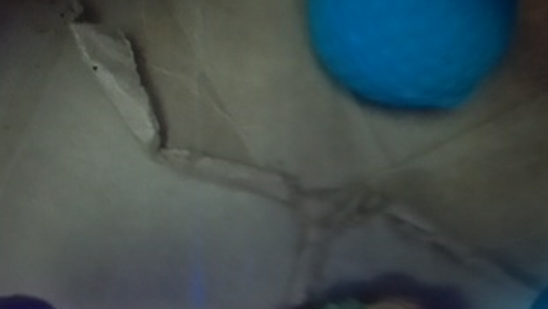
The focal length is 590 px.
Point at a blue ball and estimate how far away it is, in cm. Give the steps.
Position in the image: (414, 2)
Endpoints: (307, 3), (516, 3)
Span in pixels = 516 - 307 = 209 px
Real span: about 3.9 cm
Depth = focal length * real span / span in pixels = 590 * 3.9 / 209 = 11.0 cm
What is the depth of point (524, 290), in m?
0.122
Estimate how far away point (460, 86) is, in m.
0.111
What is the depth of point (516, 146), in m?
0.132
